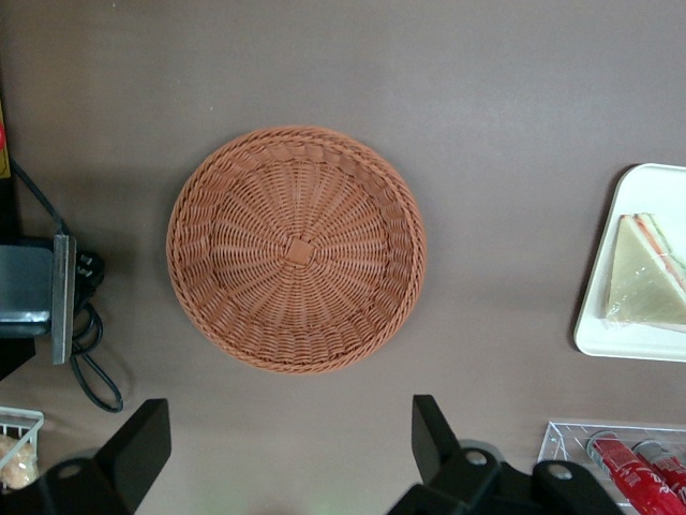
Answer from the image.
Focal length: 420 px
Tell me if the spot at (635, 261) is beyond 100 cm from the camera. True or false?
False.
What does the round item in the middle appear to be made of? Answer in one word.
Wicker
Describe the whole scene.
A round woven basket sits in the middle of a plain grey surface, with a wrapped sandwich on a white tray to the right. Red cans lie in a clear container at the lower right, while a metal and black device with a cable and part of a white basket are on the left. Black gripper parts show along the bottom edge.
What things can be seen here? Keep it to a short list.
Woven basket, wrapped sandwich on a white tray, red cans, clear bin, white basket, black cable, gripper
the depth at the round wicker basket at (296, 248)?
Around 50.7 cm.
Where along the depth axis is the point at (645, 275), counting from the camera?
Around 50.6 cm.
